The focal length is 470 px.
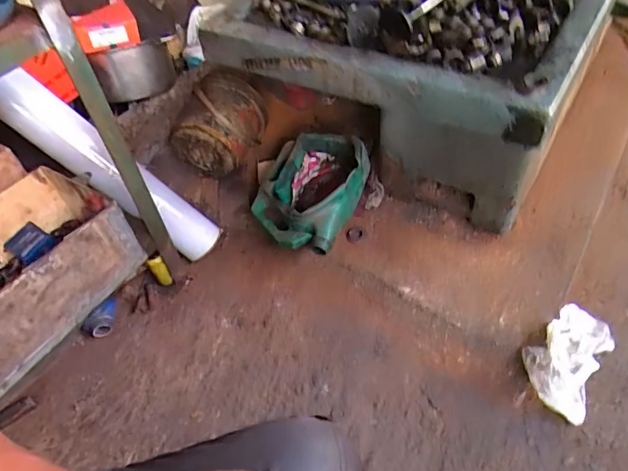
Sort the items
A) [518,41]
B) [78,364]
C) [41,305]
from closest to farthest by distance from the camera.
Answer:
[518,41] → [41,305] → [78,364]

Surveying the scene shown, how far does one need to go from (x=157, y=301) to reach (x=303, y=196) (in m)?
0.41

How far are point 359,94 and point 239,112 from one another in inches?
29.15

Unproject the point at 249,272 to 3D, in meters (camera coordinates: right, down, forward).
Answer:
(-0.148, 0.085, 1.096)

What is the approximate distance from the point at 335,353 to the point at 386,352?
0.10 meters

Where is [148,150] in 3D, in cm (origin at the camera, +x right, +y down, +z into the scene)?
(-44.7, -23.1, 130.1)

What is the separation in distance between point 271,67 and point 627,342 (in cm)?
88.7

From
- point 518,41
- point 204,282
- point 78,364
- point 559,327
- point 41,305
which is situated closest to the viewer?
point 518,41

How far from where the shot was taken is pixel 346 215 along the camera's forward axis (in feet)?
3.50

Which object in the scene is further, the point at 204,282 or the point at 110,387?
the point at 204,282

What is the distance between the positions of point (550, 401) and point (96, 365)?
873mm

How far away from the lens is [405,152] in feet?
3.40

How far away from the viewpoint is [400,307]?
97.2 centimetres

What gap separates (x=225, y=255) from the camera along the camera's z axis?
3.665 feet

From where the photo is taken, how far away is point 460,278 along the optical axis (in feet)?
3.19

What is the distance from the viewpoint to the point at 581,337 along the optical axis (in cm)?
85.1

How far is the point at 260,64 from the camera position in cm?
51.3

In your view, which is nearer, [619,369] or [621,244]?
[619,369]

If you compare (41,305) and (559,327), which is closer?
(41,305)

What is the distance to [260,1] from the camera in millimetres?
558

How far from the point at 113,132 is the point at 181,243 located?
1.089 feet

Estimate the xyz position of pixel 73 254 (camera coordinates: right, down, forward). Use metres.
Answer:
(-0.389, 0.031, 0.785)

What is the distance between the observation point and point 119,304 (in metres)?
1.07
